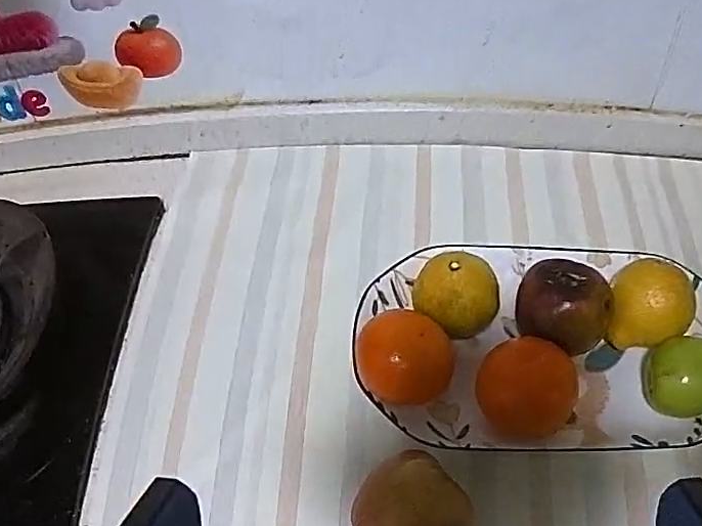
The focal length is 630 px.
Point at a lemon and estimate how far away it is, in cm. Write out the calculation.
Location: (457, 289)
Edges: (425, 265), (494, 320)
Span in the image = √((494 - 425)² + (320 - 265)²) = 88 px
True span ≈ 5.7 cm
Depth = focal length · true span / span in the image = 630 · 5.7 / 88 = 40.8 cm
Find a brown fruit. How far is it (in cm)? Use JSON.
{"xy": [411, 515], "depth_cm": 32.1}
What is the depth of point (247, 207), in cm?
51.4
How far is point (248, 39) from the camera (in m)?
0.469
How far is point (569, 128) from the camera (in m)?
0.537
